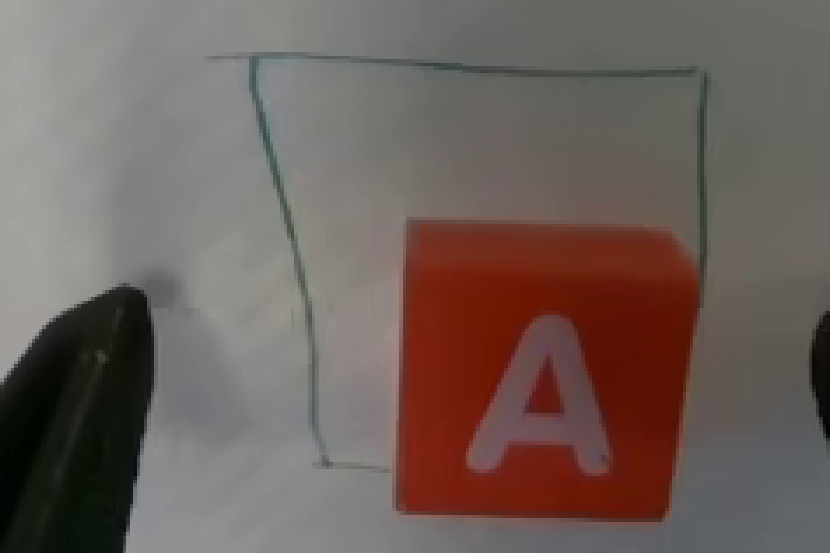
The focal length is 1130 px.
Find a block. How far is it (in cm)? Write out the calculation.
Location: (551, 306)
Edges: (399, 365), (686, 377)
Size in the image = √((686 - 399)² + (377 - 365)²) = 287 px
Physical size ≈ 2.9 cm
Depth = focal length × physical size / size in the image = 1130 × 2.9 / 287 = 11.4 cm
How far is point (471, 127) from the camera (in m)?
0.122
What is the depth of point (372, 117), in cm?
12.2
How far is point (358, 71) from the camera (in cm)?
12.0
